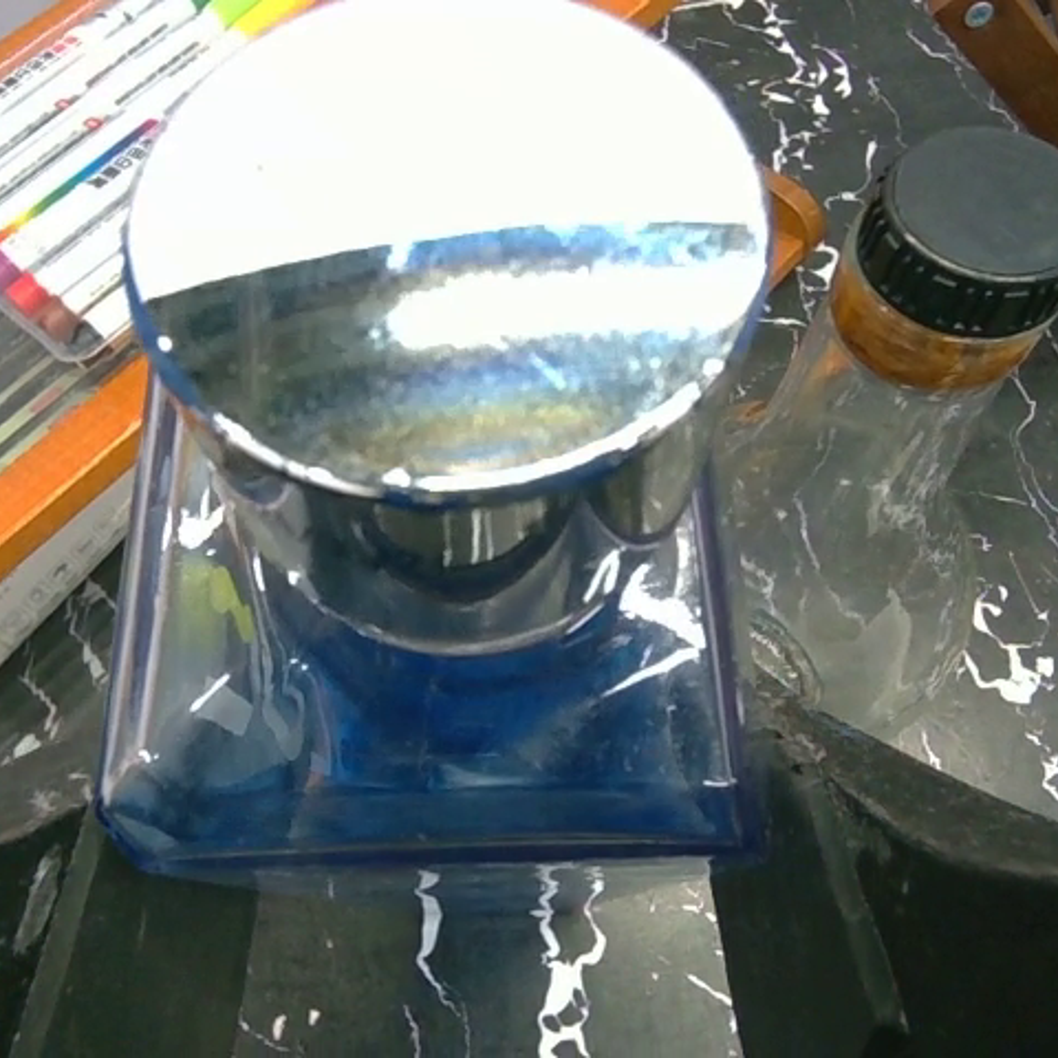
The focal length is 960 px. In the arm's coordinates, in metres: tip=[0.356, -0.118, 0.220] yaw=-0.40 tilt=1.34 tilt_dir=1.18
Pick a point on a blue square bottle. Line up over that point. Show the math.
Blue square bottle: at (433, 728)
Where the gripper would land: (485, 651)
Error right in the image ≈ -0.001 m
Error up in the image ≈ -0.030 m
Image right, in the arm's axes = (cos(yaw), sin(yaw)) = (cos(-0.40), sin(-0.40)) = (0.921, -0.389)
Image up, in the arm's axes = (-sin(yaw), cos(yaw)) = (0.389, 0.921)
Move = error right · image right + error up · image up = -0.001 · (0.921, -0.389) + (-0.030) · (0.389, 0.921) = (-0.013, -0.027) m
Goal = tip + move = (0.356, -0.118) + (-0.013, -0.027) = (0.343, -0.145) m
Length of the move = √((-0.013)² + (-0.027)²) = 0.030 m
Lined up before moving (within 0.02 m)? 0.030 ≥ 0.02, so no
